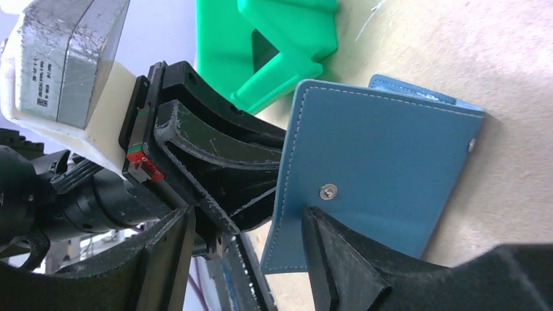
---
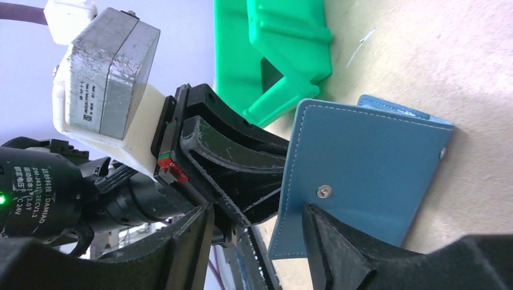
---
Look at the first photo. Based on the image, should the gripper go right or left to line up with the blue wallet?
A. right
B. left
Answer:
A
